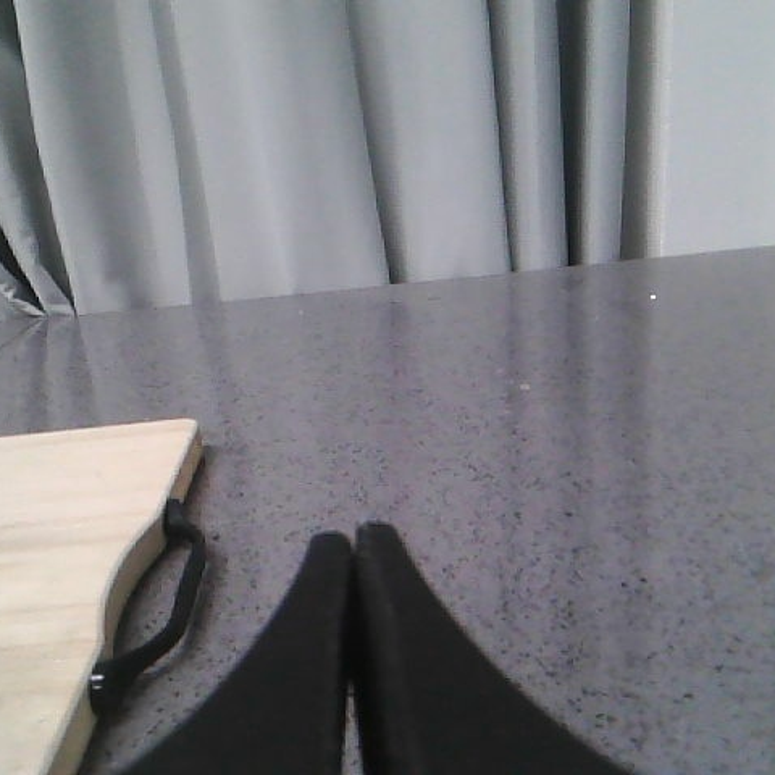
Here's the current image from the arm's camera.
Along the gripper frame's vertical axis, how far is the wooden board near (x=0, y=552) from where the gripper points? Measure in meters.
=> down: 0.101 meters
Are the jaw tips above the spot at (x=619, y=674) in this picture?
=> yes
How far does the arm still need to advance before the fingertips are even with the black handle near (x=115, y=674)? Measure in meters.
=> 0.095 meters
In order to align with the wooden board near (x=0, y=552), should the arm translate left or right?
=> left
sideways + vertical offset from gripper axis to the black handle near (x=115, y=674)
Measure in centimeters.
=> left: 7.2 centimeters and down: 9.9 centimeters
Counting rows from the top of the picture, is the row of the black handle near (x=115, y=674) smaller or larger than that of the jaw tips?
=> larger
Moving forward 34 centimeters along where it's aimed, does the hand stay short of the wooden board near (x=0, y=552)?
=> no
